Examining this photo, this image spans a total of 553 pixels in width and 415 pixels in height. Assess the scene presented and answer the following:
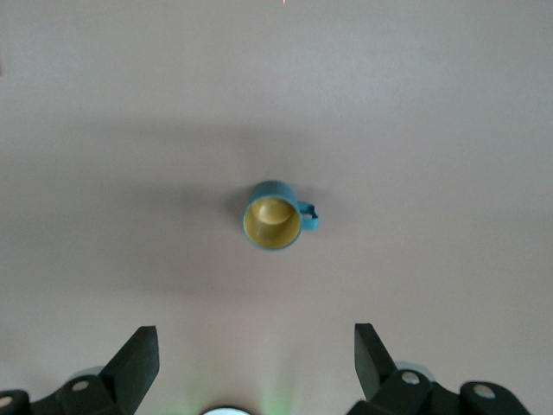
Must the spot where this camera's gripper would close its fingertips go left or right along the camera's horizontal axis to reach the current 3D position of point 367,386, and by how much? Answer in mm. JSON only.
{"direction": "right", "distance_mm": 45}

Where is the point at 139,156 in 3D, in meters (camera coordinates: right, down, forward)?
(-0.219, -0.083, 0.525)

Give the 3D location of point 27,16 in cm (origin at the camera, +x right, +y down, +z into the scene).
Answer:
(-35.2, -26.8, 46.5)

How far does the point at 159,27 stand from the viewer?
46.6 centimetres

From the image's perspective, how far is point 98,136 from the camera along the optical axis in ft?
1.69

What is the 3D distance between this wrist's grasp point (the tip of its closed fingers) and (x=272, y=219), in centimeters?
38.2

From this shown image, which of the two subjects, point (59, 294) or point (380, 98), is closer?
point (380, 98)

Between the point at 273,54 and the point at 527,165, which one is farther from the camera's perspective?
the point at 527,165

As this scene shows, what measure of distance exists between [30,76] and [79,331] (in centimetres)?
45.4

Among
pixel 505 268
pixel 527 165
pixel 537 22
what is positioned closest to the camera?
pixel 537 22

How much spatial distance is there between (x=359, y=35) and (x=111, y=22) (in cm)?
35.0

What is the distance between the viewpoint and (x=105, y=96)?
497mm

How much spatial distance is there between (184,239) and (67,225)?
0.657 feet

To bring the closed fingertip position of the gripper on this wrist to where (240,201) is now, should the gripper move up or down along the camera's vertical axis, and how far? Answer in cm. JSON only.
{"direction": "up", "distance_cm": 7.3}

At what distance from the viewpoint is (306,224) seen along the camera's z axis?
0.49m

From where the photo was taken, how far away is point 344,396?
0.67 metres

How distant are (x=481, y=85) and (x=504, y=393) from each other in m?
0.51

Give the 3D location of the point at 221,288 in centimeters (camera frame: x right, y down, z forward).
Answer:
(-10.2, 14.2, 59.8)

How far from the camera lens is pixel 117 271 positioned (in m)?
0.59

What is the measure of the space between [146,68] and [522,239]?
0.66 metres

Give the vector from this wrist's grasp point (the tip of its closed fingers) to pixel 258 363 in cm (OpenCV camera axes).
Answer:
(-2.8, 24.2, 48.6)

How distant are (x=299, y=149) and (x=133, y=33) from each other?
0.947 feet

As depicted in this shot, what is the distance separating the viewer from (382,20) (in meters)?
0.46

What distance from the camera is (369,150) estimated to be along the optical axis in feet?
1.69

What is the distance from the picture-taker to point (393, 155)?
517 mm

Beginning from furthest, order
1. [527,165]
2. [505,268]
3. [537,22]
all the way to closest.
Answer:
[505,268]
[527,165]
[537,22]

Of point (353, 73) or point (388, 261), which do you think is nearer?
point (353, 73)
